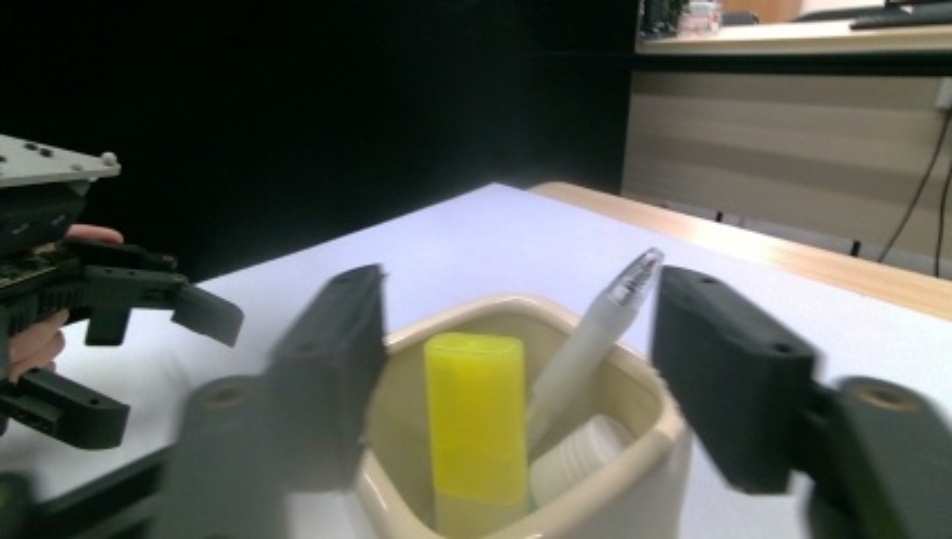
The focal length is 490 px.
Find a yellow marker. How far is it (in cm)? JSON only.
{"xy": [474, 362], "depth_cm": 11.6}
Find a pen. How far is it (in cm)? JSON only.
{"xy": [609, 317], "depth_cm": 12.8}
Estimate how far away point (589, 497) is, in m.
0.10
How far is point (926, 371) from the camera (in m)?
0.26
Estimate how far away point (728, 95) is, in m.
1.36
